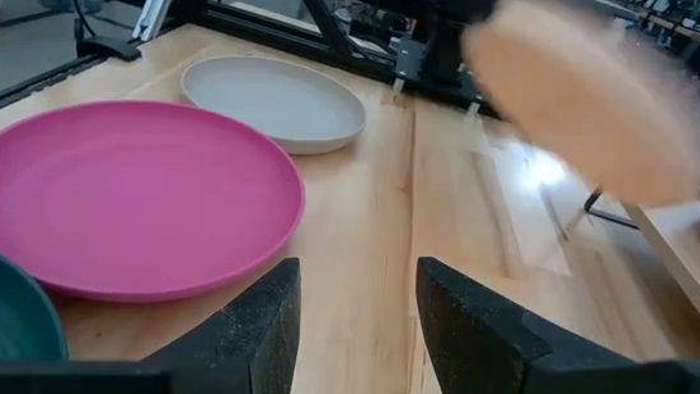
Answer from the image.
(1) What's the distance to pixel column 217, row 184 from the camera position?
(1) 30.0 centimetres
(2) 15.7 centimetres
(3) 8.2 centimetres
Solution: (1) 30.0 centimetres
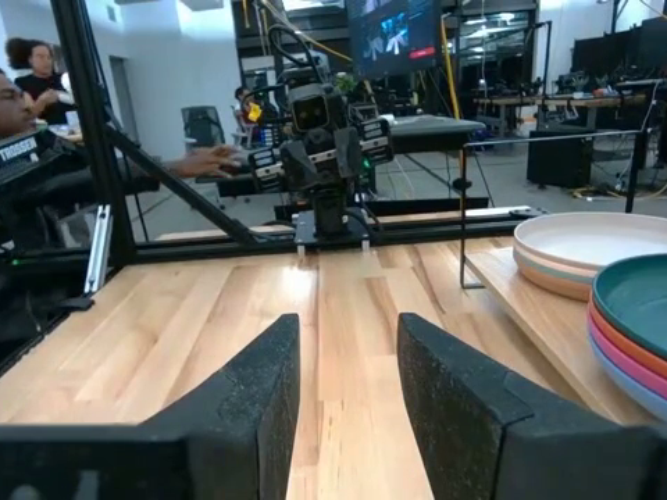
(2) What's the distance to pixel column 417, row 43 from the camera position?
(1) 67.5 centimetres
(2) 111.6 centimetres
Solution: (2) 111.6 centimetres
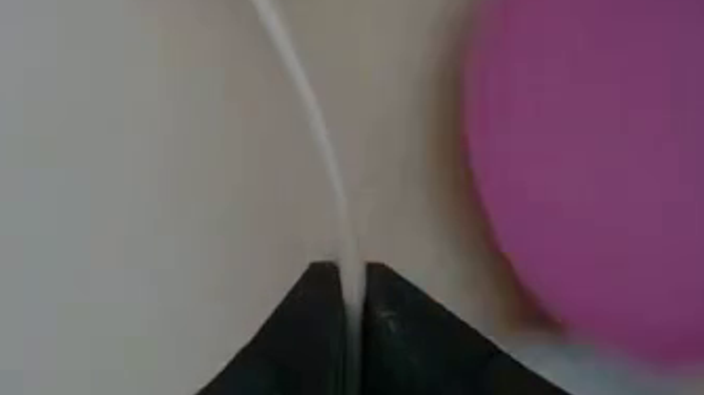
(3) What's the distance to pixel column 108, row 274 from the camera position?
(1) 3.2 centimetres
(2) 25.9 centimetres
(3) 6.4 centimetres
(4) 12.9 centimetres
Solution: (4) 12.9 centimetres
